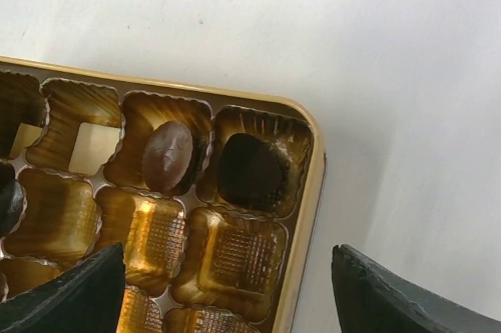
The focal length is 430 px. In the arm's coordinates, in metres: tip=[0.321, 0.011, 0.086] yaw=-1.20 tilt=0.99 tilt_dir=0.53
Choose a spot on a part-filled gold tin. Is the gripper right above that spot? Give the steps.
Part-filled gold tin: at (43, 197)
Going straight down, the gripper lands at: (261, 248)
Error right in the picture: about -0.102 m
Error up in the picture: about 0.026 m
Picture right, in the arm's axes = (cos(yaw), sin(yaw)) = (cos(-1.20), sin(-1.20)) = (0.362, -0.932)
Picture up, in the arm's axes = (-sin(yaw), cos(yaw)) = (0.932, 0.362)
Move = error right * picture right + error up * picture up = -0.102 * (0.362, -0.932) + 0.026 * (0.932, 0.362) = (-0.013, 0.104) m
Target = tip + move = (0.321, 0.011) + (-0.013, 0.104) = (0.308, 0.115) m
Distance to move = sqrt((-0.013)^2 + 0.104^2) = 0.105 m
Lined up (within 0.02 m)? 0.105 >= 0.02, so no
